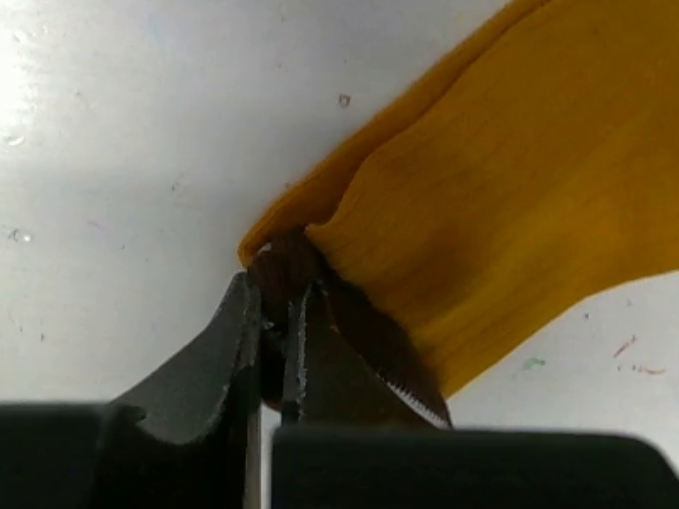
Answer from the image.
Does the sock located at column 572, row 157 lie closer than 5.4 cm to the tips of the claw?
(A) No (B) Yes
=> A
